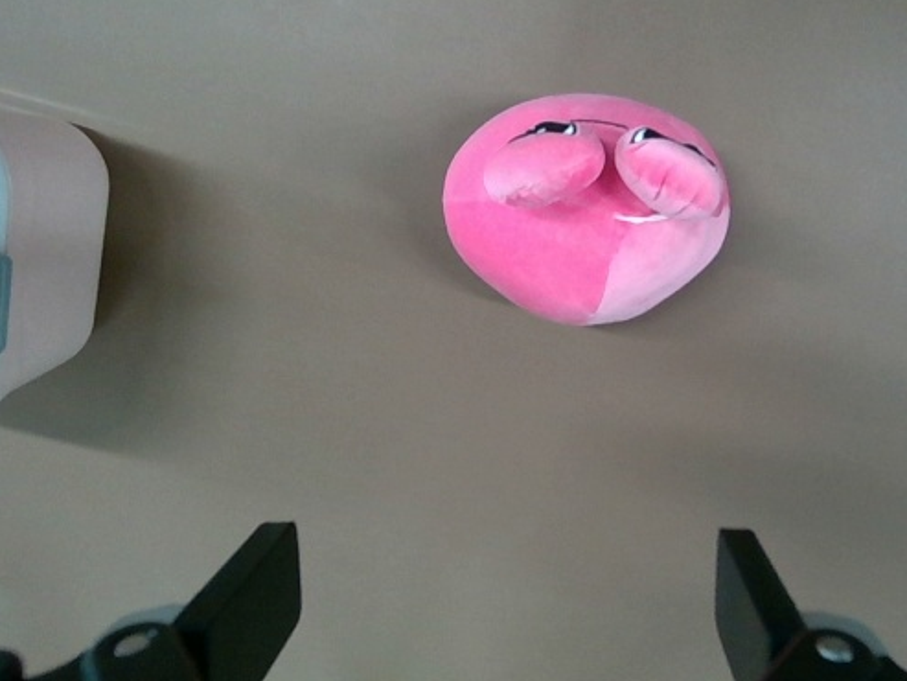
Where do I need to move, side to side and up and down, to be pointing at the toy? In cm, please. right 2.7 cm, up 8.0 cm
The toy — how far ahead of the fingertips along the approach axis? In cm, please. 23.2 cm
